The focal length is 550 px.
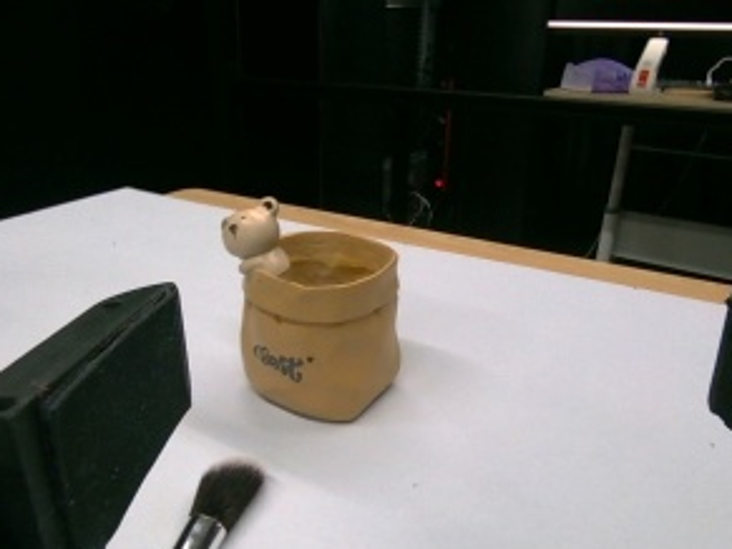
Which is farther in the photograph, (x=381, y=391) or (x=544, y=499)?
(x=381, y=391)

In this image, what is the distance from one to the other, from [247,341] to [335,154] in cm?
129.3

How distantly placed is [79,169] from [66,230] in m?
0.676

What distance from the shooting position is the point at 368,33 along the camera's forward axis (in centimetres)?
155.5

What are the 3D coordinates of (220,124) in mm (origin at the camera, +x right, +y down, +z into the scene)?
(-386, -398, 1486)

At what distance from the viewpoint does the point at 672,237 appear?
153.0 cm

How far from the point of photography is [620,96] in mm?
1067

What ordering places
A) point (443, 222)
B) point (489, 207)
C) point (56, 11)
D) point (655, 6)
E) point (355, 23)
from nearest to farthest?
1. point (56, 11)
2. point (655, 6)
3. point (355, 23)
4. point (489, 207)
5. point (443, 222)

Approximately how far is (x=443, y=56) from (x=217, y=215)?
1595 millimetres

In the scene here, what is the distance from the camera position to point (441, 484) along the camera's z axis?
0.767ft

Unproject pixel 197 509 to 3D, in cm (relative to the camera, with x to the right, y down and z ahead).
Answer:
(-6.5, 9.1, 21.3)

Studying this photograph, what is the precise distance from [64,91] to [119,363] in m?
1.217

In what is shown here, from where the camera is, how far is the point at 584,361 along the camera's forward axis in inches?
12.64

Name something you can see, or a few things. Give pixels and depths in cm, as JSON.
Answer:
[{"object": "pot", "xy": [323, 323], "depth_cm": 24.9}, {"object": "makeup brush", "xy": [210, 515], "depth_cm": 21.1}]

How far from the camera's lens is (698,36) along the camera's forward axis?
4.259ft

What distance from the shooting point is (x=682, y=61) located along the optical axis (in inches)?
52.30

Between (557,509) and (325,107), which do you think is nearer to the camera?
(557,509)

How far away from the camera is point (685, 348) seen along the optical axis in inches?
12.98
